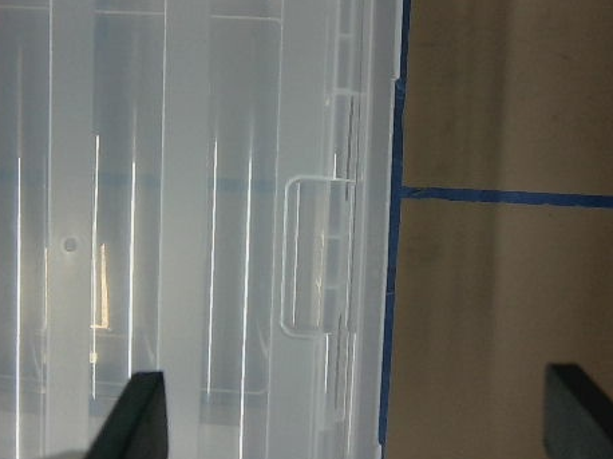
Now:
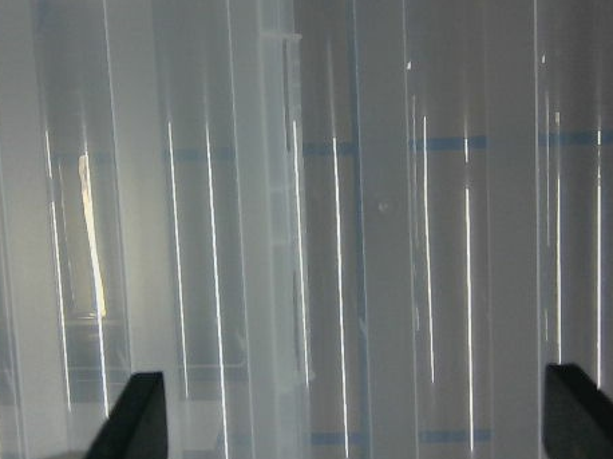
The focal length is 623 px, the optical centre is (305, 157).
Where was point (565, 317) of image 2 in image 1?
hidden
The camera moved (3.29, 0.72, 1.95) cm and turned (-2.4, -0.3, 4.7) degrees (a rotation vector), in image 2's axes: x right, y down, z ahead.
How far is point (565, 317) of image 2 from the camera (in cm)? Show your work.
Match in image 1: hidden, so can't triangulate
Estimated depth ≈ 48.6 cm
